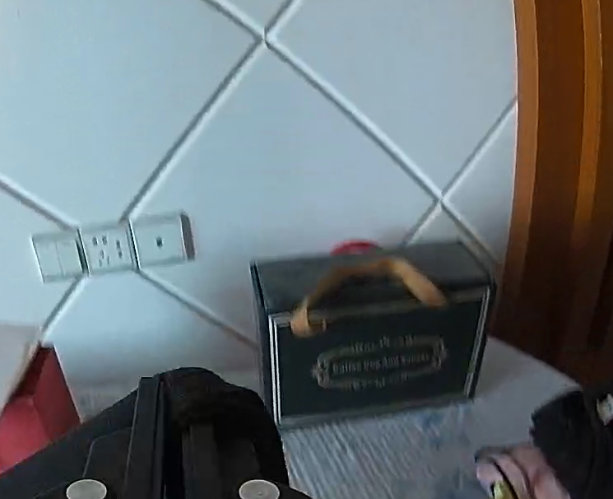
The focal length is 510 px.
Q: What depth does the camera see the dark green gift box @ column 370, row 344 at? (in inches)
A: About 21.8 inches
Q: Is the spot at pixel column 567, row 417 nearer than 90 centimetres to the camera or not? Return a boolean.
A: True
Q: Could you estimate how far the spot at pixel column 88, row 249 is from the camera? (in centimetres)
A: About 75.6 centimetres
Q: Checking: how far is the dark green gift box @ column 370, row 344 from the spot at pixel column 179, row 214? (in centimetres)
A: About 38.7 centimetres
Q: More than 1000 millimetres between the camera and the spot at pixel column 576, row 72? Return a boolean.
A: False
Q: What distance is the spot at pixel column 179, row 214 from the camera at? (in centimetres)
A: About 77.9 centimetres
